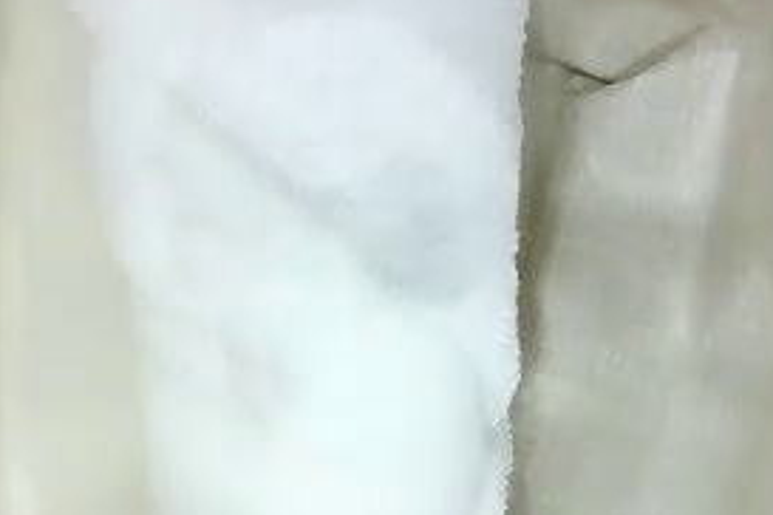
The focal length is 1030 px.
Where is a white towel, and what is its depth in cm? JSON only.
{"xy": [307, 323], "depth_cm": 18.2}
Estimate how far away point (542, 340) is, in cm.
26.8
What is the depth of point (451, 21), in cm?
17.0
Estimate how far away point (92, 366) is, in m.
0.245
